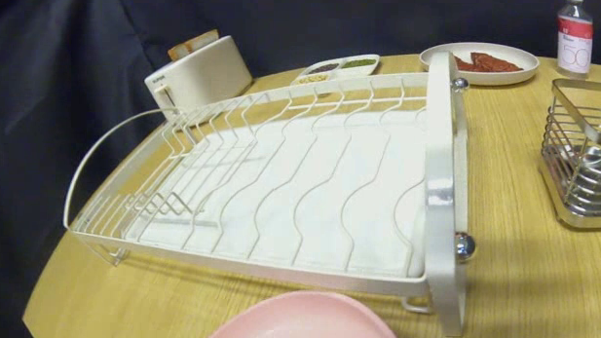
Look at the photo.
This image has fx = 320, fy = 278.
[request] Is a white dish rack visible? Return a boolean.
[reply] true
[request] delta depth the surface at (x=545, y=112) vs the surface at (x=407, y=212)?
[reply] approx. 6.2 cm
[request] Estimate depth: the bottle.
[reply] approx. 30.6 cm
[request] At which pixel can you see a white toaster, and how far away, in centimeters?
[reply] (x=197, y=74), 54.4 cm
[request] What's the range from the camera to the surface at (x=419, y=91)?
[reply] approx. 40.5 cm
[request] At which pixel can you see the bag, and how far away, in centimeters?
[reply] bag not found
